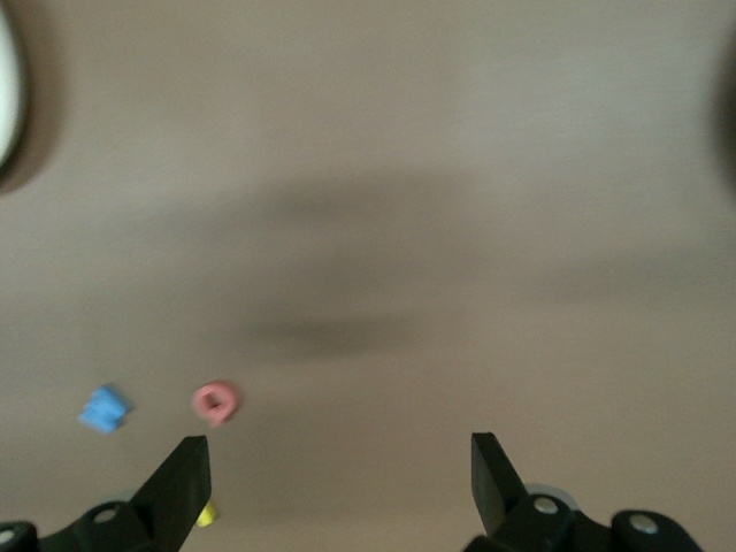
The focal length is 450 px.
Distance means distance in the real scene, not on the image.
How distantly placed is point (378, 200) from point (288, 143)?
76 mm

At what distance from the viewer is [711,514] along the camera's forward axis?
0.339 meters

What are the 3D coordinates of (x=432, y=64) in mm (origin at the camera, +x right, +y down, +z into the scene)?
(40, -138, 287)

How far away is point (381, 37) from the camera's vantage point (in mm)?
287

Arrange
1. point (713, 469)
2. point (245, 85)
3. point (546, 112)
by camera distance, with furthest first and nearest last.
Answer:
point (713, 469) → point (245, 85) → point (546, 112)

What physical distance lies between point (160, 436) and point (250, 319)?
0.148 metres

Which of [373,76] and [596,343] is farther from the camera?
[596,343]

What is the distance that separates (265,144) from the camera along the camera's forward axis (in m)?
0.315

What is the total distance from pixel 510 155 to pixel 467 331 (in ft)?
0.419

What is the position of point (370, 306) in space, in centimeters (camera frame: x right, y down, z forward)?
(0.0, 2.2, 33.5)

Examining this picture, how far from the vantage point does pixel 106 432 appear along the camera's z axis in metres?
0.401

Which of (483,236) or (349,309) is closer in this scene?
(483,236)

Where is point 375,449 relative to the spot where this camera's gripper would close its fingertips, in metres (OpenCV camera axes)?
(0.015, 0.082, 0.203)

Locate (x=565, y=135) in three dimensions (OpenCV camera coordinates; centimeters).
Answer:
(12.6, -9.3, 28.7)

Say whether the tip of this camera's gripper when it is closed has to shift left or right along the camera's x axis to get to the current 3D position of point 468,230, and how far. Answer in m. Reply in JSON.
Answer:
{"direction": "right", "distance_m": 0.079}

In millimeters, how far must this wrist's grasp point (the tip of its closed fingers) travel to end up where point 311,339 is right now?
189

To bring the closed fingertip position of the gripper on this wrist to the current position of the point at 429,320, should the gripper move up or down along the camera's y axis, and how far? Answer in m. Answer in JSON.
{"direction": "up", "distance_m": 0.028}

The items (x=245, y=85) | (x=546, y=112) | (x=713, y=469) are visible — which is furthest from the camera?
(x=713, y=469)

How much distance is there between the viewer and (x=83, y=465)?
1.360 ft

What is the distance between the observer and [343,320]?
0.341m

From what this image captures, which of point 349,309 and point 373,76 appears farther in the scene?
point 349,309

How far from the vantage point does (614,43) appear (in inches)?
10.63

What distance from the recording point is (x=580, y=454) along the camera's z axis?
0.342 meters

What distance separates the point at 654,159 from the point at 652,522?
0.853ft

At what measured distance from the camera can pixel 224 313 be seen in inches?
13.92

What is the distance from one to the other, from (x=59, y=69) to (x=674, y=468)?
21.50 inches

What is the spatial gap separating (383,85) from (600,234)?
0.580 ft
